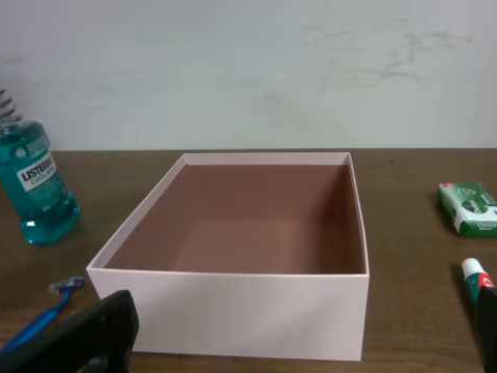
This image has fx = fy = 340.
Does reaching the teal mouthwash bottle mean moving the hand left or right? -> left
